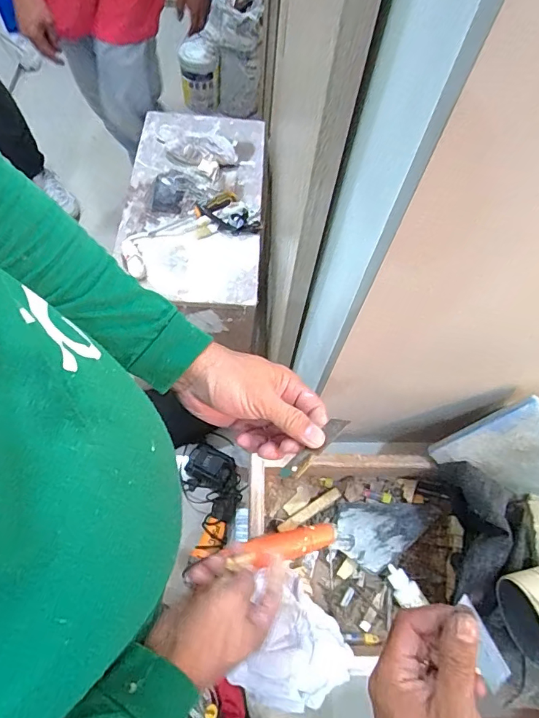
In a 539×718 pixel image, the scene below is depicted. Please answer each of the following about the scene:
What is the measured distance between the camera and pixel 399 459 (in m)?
0.60

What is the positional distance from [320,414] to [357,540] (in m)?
0.29

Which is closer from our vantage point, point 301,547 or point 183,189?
point 301,547

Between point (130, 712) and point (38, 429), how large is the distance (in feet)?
0.77

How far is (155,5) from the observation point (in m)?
1.13

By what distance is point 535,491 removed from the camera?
0.55 m

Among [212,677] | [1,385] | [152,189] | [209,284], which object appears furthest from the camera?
[152,189]

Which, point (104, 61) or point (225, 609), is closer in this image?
point (225, 609)

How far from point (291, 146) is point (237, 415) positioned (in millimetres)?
1233

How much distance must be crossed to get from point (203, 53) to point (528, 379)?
1766mm

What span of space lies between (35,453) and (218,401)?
0.599 ft

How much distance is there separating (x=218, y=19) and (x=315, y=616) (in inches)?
72.24

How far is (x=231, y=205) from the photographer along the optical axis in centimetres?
101.8

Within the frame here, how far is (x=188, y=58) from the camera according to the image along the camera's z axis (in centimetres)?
173.4

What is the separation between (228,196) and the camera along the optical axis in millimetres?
1032

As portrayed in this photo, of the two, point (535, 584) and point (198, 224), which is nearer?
point (535, 584)

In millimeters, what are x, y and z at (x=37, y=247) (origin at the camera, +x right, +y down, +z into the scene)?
(-174, -84, 336)

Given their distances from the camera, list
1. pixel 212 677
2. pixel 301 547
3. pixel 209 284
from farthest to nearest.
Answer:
1. pixel 209 284
2. pixel 301 547
3. pixel 212 677

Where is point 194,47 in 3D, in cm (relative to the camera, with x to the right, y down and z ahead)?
(-28.5, -118.2, 169.9)

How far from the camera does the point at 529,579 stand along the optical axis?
1.482 ft

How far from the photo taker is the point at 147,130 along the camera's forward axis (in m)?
1.14

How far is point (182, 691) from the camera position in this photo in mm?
331

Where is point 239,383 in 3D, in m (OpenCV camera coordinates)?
(-0.025, 0.020, 0.371)
